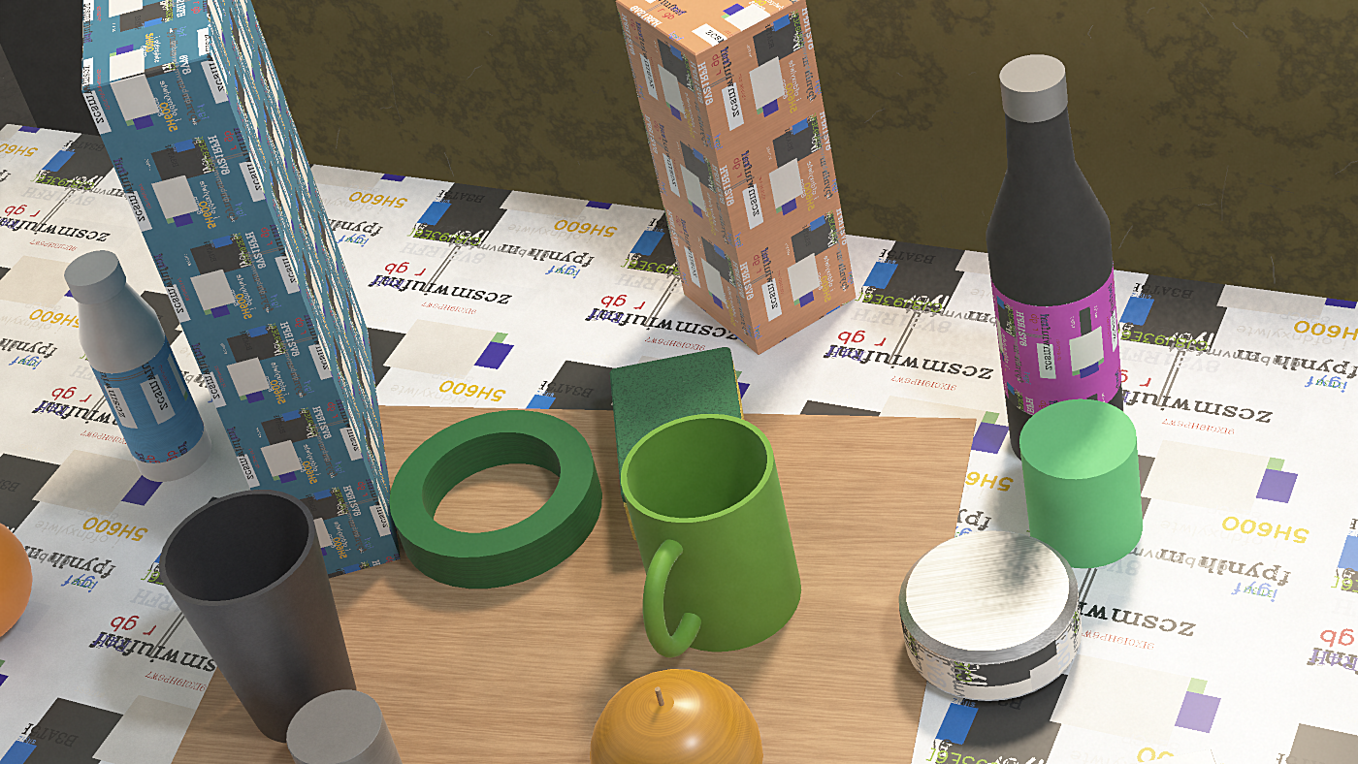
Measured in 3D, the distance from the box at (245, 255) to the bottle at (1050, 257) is 15.0 inches.
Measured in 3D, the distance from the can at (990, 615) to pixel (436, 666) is 11.2 inches.
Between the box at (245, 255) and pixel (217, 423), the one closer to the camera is the box at (245, 255).
